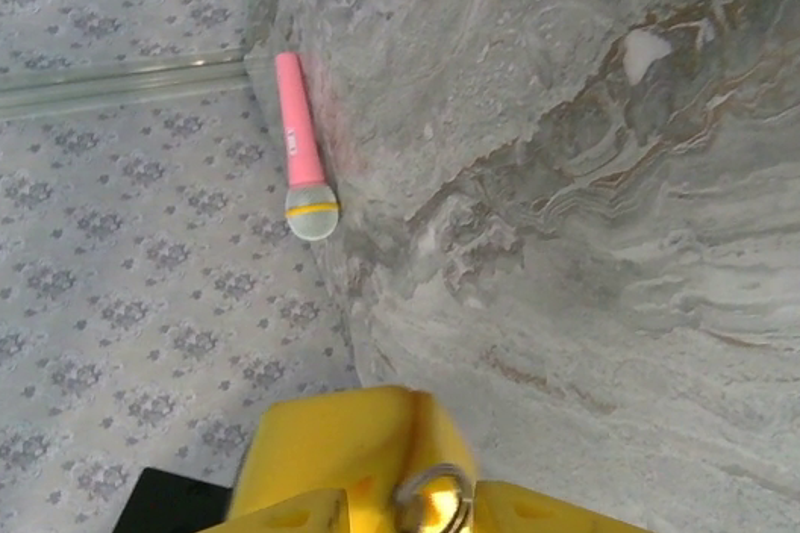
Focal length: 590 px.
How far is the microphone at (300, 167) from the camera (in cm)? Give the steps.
True size: about 16.4 cm
Edges: (275, 75), (319, 237)
Size in the image = sqrt((319 - 275)^2 + (237 - 75)^2) = 168 px
Distance = focal length * true size / size in the image = 590 * 16.4 / 168 = 57.6 cm
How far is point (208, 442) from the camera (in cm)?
66.8
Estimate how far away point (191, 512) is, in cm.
15.6
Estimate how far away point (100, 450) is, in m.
0.63
